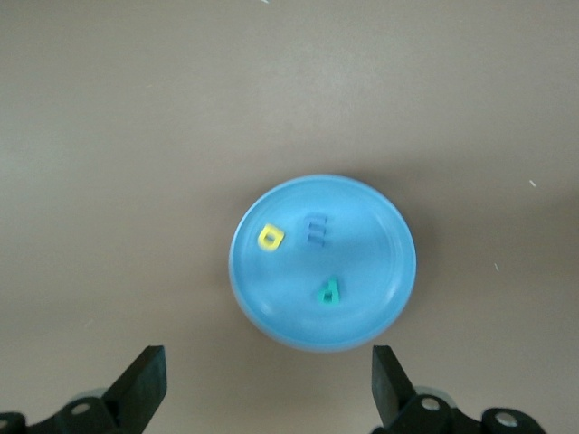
Teleop check — nudging the hand 300 millimetres forward, would it still be short of the blue plate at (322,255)? Return a boolean. False
Does the blue plate lie left or right of the jaws? Right.
